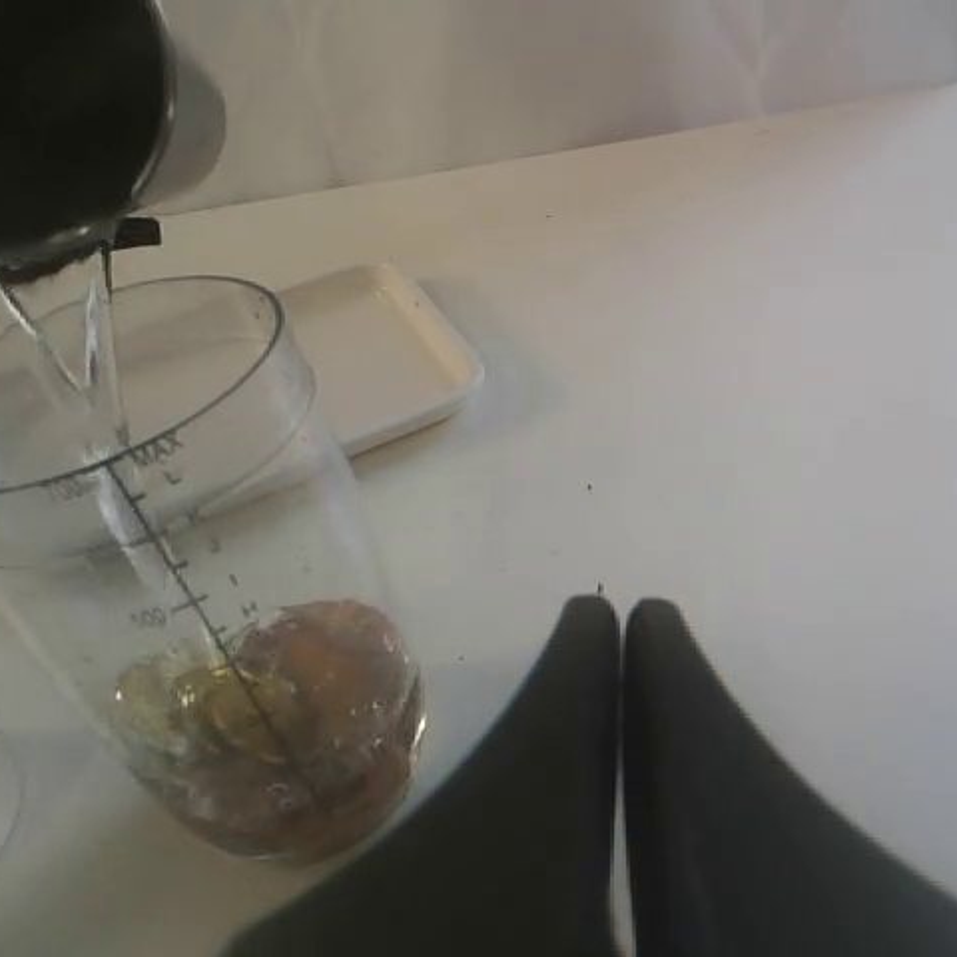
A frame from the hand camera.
Among the measuring cup at (x=174, y=579) and the tumbler at (x=72, y=120), the end effector's fingertips are closer to the measuring cup.
